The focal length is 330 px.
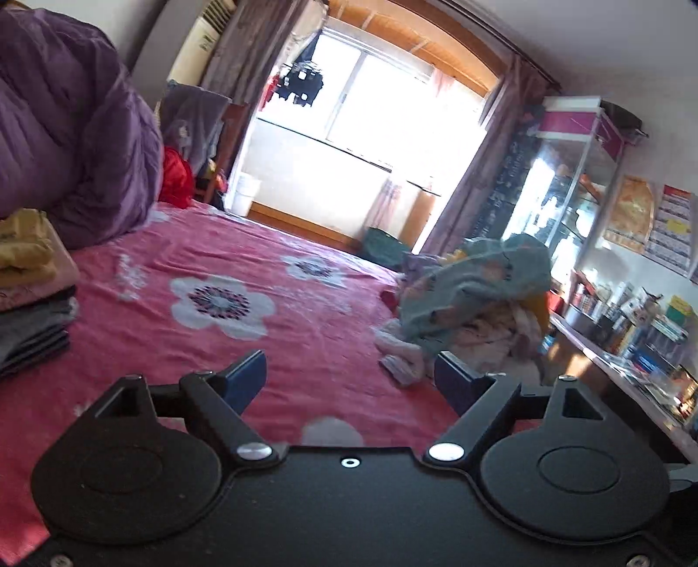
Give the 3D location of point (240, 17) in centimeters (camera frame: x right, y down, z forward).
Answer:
(-74.9, -180.0, 156.8)

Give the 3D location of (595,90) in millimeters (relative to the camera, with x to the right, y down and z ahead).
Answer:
(1941, -1515, 1669)

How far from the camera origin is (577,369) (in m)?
1.12

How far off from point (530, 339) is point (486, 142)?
2.08 metres

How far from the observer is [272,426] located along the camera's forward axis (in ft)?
1.26

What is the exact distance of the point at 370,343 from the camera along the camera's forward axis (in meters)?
0.72

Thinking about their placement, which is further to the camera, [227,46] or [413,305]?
[227,46]

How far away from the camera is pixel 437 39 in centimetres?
209.5

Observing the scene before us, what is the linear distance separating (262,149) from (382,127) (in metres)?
1.39

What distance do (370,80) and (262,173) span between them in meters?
1.65

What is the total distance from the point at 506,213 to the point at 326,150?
2.16 m

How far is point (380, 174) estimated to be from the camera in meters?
3.64

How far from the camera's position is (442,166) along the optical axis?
3493 millimetres

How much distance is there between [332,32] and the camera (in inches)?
108.65

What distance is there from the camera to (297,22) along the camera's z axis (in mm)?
1698

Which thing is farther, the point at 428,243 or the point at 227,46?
the point at 428,243

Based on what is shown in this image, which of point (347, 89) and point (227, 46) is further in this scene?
point (347, 89)

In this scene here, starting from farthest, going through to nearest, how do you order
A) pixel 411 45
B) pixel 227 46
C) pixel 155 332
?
pixel 411 45, pixel 227 46, pixel 155 332

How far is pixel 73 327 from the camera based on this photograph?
336 mm

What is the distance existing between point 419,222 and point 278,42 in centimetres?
249.4

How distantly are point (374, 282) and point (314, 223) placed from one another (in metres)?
2.67

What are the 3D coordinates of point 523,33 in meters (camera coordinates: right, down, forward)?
(1.377, -1.977, 1.736)

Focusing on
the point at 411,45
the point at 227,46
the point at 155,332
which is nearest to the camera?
the point at 155,332
